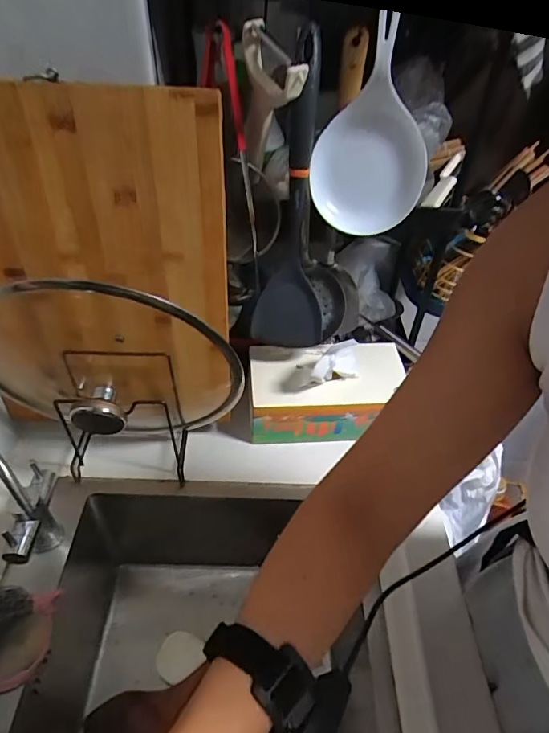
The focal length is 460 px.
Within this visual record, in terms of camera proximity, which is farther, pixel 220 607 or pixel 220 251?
pixel 220 607

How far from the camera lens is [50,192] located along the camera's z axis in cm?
45.8

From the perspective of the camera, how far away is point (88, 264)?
1.667 feet

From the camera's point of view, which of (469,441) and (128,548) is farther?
(128,548)

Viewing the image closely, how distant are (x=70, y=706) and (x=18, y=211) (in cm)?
62.0

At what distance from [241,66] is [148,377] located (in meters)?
0.40

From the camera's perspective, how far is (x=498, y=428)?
0.32 m

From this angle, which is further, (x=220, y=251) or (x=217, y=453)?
(x=217, y=453)

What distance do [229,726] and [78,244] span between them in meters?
0.44

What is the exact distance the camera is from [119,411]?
0.51 metres

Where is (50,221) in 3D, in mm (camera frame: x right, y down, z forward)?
(-230, -149, 478)

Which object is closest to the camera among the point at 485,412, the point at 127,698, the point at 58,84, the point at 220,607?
the point at 485,412

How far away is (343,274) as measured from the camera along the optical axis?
643mm

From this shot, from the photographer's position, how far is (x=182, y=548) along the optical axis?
70.8 cm

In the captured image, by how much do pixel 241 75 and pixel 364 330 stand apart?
1.395 ft

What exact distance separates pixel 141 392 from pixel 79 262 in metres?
0.20

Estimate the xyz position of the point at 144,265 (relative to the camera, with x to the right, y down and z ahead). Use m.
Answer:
(-0.143, -0.111, 0.510)

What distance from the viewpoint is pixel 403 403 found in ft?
1.11

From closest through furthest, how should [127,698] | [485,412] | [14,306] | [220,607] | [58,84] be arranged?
[485,412] → [58,84] → [14,306] → [127,698] → [220,607]

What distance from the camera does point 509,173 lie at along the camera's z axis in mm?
662

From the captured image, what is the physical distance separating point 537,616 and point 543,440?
0.17 metres

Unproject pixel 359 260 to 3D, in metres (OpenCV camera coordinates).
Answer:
(0.148, -0.185, 0.810)

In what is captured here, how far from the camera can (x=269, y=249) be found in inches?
23.19
